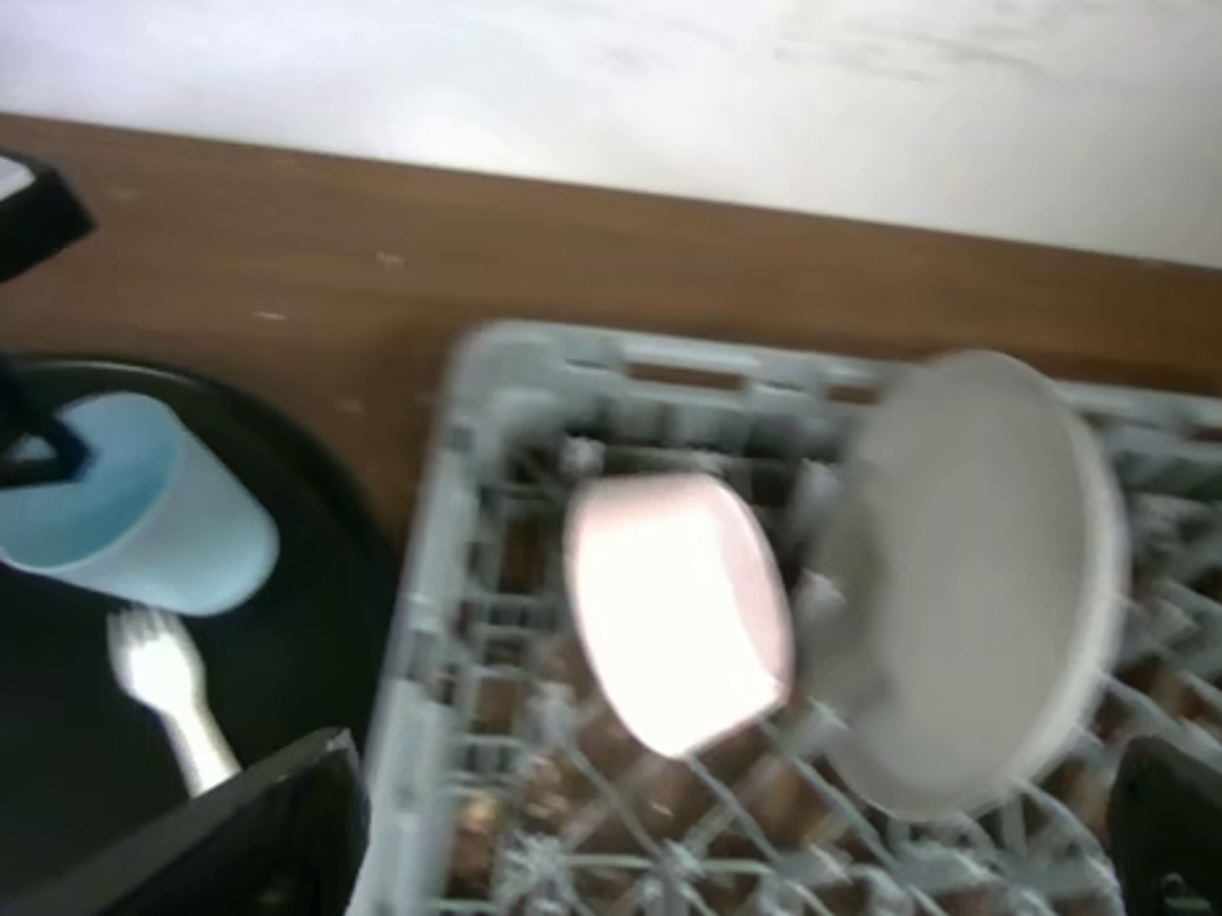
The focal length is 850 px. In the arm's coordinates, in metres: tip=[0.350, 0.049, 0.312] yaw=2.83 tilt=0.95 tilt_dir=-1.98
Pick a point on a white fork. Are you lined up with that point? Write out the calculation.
White fork: at (153, 655)
Going straight down, the gripper lands at: (628, 900)
Offset right in the picture ≈ -0.219 m
Offset up in the picture ≈ 0.093 m
Picture right, in the arm's axes = (cos(yaw), sin(yaw)) = (cos(2.83), sin(2.83)) = (-0.952, 0.307)
Picture up, in the arm's axes = (-sin(yaw), cos(yaw)) = (-0.307, -0.952)
Move = offset right × picture right + offset up × picture up = -0.219 × (-0.952, 0.307) + 0.093 × (-0.307, -0.952) = (0.180, -0.156) m
Goal = tip + move = (0.350, 0.049) + (0.180, -0.156) = (0.530, -0.107) m
Length of the move = √(0.180² + (-0.156)²) = 0.238 m
Lined up (within 0.02 m)? 0.238 ≥ 0.02, so no
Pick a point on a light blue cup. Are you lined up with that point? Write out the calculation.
Light blue cup: at (147, 532)
Going straight down, the gripper lands at: (628, 900)
Offset right in the picture ≈ -0.197 m
Offset up in the picture ≈ 0.120 m
Picture right, in the arm's axes = (cos(yaw), sin(yaw)) = (cos(2.83), sin(2.83)) = (-0.952, 0.307)
Picture up, in the arm's axes = (-sin(yaw), cos(yaw)) = (-0.307, -0.952)
Move = offset right × picture right + offset up × picture up = -0.197 × (-0.952, 0.307) + 0.120 × (-0.307, -0.952) = (0.151, -0.175) m
Goal = tip + move = (0.350, 0.049) + (0.151, -0.175) = (0.501, -0.126) m
Length of the move = √(0.151² + (-0.175)²) = 0.231 m
Lined up (within 0.02 m)? 0.231 ≥ 0.02, so no
